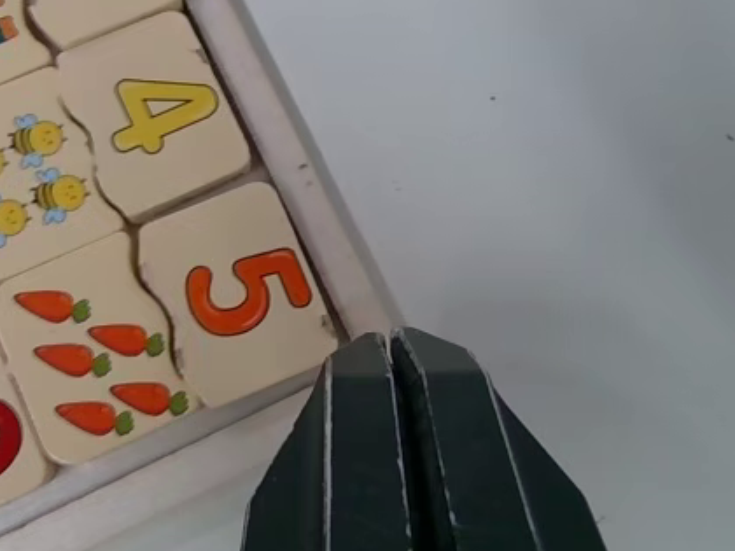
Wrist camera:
For this image, is the spot at pixel x=475, y=139 less than 5.6 cm away from the camera? Write 1 for yes and 0 for no. Answer: 0
Along the viewing direction, how far away is the spot at pixel x=560, y=76? Measure in centimeters. Answer: 14.1 cm
What's the depth to the spot at pixel x=151, y=34? Measure in centimeters. Answer: 13.0 cm
